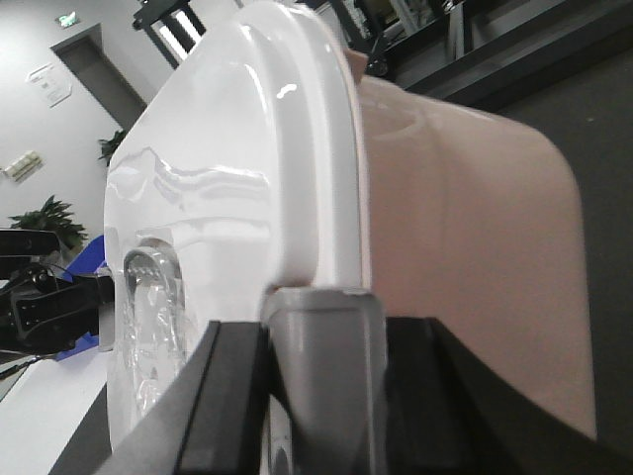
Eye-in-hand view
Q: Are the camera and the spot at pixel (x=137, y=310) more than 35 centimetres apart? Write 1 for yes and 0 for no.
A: 0
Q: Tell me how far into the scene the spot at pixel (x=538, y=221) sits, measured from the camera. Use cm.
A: 17.4 centimetres.
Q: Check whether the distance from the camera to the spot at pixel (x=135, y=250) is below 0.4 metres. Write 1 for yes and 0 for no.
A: 1
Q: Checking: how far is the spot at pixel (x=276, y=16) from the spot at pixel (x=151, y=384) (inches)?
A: 5.9 inches.
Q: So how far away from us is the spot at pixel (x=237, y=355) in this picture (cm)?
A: 9.1 centimetres.
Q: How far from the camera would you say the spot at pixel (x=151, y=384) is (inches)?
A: 8.0 inches.
